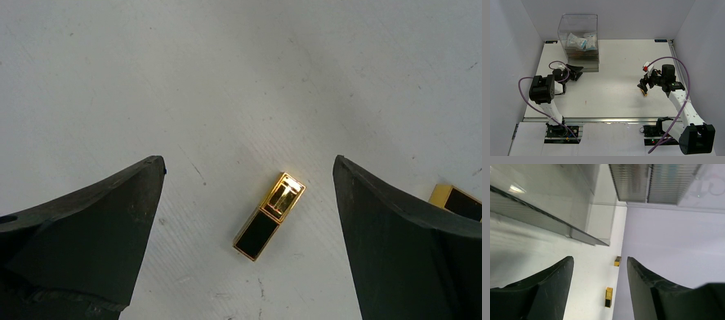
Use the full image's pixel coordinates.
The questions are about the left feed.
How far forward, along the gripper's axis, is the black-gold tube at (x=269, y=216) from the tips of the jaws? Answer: 2.8cm
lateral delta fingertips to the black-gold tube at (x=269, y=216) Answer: right by 1.3cm
